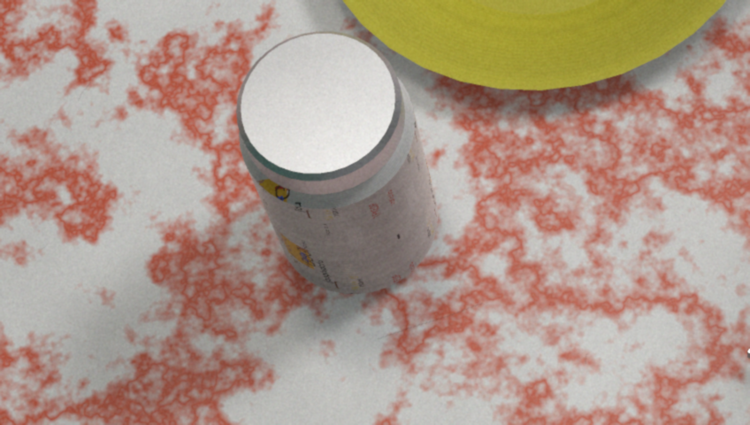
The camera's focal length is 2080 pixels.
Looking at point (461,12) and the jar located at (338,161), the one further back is point (461,12).
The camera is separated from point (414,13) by 32.9 inches.
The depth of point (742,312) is 30.7 inches.
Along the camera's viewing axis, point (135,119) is 33.3 inches out.
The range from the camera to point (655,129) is 32.1 inches.
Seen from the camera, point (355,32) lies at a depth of 33.4 inches.
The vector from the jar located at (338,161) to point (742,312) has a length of 6.9 inches.
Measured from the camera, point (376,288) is 31.3 inches away.
